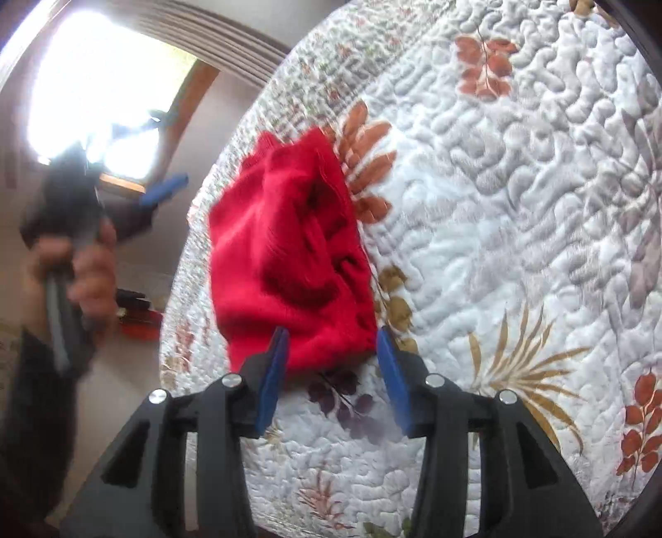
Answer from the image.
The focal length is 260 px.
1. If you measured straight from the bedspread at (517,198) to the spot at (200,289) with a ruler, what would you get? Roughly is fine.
Roughly 54 centimeters
